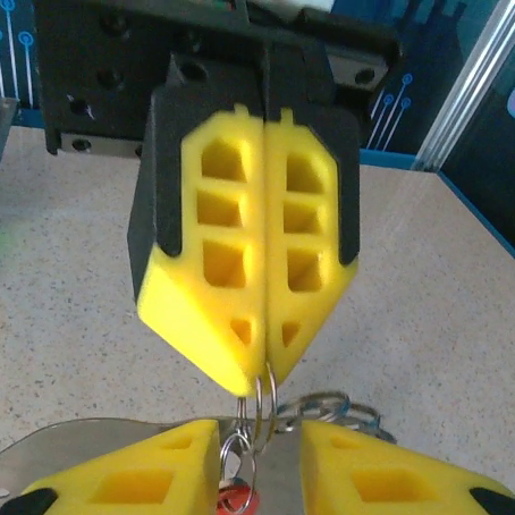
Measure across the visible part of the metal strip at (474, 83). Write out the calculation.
Real span ≈ 5.5 cm
Endpoints: (459, 74), (487, 90)
Span in the image = √((487 − 459)² + (90 − 74)²) = 32 px
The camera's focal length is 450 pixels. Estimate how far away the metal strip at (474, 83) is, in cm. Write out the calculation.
Distance = focal length × real span / span in the image = 450 × 5.5 / 32 = 77.3 cm
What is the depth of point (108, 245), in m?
0.47
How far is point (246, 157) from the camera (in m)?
0.10
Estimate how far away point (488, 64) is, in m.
0.75
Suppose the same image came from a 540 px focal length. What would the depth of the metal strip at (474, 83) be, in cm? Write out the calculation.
Distance = focal length × real span / span in the image = 540 × 5.5 / 32 = 92.8 cm
